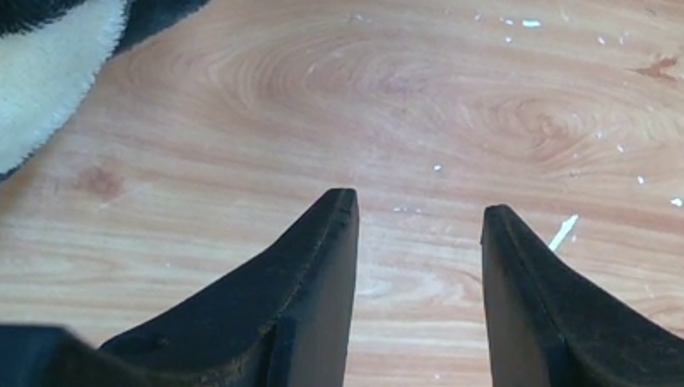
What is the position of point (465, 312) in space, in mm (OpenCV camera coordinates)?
(60, 56, 356)

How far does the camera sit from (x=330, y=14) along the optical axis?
30.9 cm

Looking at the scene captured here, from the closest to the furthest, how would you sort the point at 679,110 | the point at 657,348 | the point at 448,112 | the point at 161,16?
the point at 657,348, the point at 161,16, the point at 448,112, the point at 679,110

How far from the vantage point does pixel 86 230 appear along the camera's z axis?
0.312 m

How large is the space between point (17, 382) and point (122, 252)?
29.2cm

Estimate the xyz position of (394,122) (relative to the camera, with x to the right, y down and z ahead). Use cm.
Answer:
(2.4, -3.2, 32.7)

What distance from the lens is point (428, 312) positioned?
0.352 m

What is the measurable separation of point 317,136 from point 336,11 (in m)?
0.054

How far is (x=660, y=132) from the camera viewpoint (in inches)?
14.00

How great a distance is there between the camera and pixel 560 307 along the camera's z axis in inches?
3.49

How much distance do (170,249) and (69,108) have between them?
167 mm

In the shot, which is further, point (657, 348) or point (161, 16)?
point (161, 16)

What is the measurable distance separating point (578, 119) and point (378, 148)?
0.100m

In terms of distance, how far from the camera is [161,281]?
323 millimetres

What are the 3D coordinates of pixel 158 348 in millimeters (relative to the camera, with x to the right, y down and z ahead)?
(-18, 15, 77)

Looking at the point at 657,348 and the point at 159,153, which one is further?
the point at 159,153

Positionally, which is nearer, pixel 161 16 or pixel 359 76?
pixel 161 16

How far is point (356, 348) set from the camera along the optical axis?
349 mm

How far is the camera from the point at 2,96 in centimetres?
14.6

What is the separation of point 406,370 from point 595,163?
13.5cm

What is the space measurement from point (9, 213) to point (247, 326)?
0.250 meters

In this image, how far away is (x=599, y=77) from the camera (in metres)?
0.341

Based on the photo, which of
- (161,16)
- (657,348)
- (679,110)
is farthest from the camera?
(679,110)
